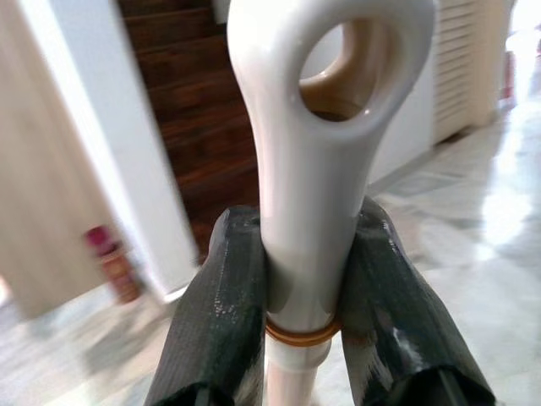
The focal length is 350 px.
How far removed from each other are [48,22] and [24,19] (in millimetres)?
310

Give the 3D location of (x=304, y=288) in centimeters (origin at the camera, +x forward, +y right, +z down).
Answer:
(7.7, 0.7, 1.9)

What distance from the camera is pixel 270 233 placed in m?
0.071

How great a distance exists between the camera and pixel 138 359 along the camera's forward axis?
1045 mm

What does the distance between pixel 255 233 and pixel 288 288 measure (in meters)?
0.015

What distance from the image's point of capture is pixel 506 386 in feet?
2.654

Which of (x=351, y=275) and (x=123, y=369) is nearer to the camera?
(x=351, y=275)

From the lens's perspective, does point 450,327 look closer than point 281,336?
Yes

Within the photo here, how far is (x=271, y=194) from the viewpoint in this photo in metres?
0.066

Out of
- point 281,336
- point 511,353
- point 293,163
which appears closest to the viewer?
point 293,163

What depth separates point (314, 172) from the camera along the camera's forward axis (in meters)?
0.060

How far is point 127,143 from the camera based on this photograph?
926 millimetres

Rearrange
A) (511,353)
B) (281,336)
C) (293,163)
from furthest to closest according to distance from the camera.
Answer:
(511,353)
(281,336)
(293,163)

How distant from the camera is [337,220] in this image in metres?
0.066

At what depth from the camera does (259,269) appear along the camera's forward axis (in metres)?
0.068

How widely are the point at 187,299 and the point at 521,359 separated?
42.24 inches

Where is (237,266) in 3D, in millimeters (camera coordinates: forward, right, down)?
(67, -7, 12)

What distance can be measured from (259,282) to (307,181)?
0.021 metres

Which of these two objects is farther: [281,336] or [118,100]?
[118,100]

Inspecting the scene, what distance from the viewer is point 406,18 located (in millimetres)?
62

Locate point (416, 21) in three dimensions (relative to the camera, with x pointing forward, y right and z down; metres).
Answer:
(0.062, 0.026, -0.033)

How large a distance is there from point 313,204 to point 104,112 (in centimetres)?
96.1

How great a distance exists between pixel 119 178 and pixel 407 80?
98.1 centimetres
